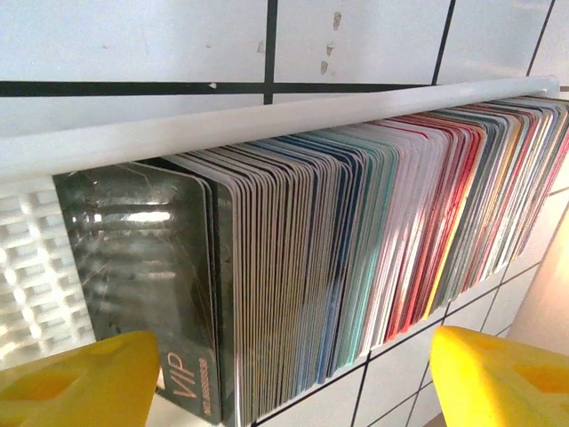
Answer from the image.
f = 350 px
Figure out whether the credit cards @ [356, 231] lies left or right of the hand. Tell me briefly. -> I'm going with right.
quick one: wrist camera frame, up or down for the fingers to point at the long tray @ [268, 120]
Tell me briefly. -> Should be up.
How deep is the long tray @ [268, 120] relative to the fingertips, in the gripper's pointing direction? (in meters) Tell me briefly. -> About 0.022 meters.
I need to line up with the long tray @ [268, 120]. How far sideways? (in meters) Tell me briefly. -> Just about 0.006 meters left.
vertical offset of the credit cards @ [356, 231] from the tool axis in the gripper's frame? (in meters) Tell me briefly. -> You need 0.024 meters up.
